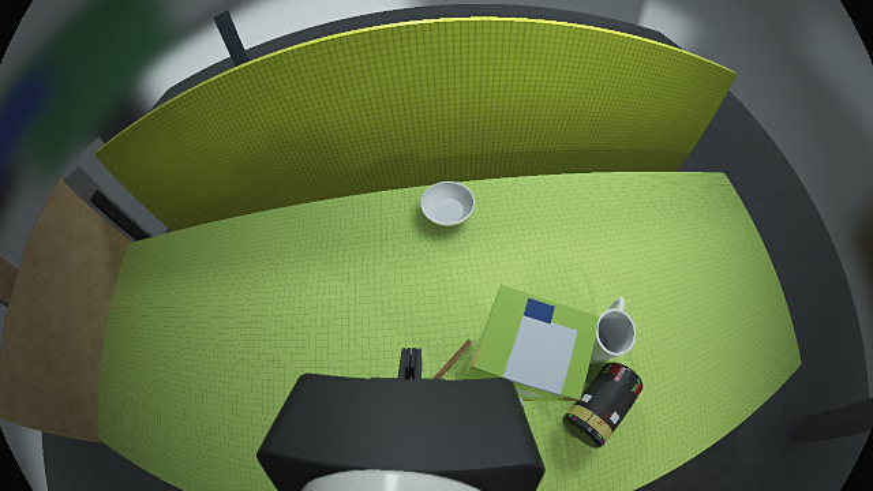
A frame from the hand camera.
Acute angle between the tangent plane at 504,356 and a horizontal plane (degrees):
0
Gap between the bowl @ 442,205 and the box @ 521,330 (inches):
7
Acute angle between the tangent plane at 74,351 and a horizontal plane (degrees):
90
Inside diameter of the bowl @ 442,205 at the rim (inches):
4
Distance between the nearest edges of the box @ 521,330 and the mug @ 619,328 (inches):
3
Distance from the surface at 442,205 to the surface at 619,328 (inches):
15
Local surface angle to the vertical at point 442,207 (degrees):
89
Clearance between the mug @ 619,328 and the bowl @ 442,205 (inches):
10
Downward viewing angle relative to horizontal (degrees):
60
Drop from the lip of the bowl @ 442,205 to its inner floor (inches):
1
